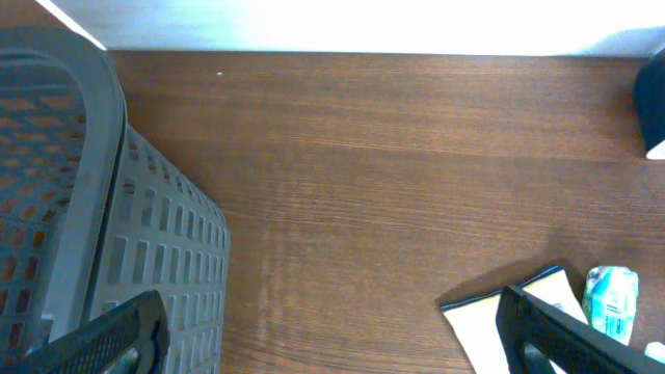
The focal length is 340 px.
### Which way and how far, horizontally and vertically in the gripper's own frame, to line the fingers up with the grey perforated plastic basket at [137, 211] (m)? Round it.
0.13 m to the left, then 0.04 m down

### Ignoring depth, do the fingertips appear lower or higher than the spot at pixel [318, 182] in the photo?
lower

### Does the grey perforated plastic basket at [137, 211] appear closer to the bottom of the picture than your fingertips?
no

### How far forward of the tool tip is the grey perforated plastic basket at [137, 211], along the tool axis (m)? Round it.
0.12 m

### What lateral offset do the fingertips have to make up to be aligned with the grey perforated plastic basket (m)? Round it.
0.13 m to the left

